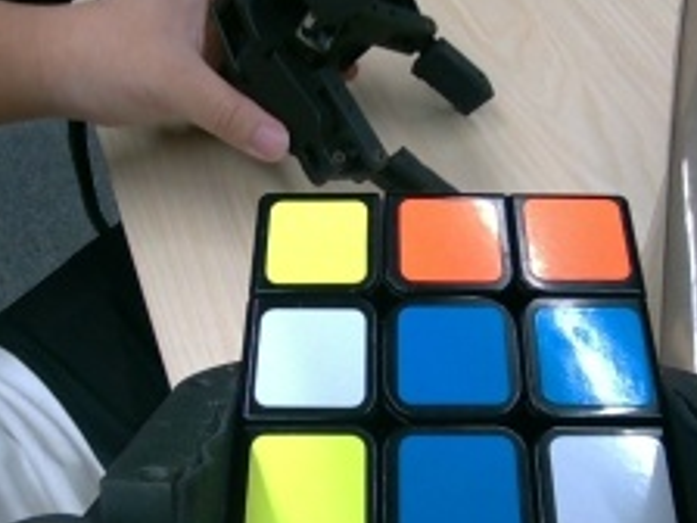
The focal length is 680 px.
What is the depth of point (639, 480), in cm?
8.5
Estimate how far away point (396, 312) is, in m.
0.094
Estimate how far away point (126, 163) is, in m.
0.375
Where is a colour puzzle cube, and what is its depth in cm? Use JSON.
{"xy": [458, 490], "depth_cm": 8.4}
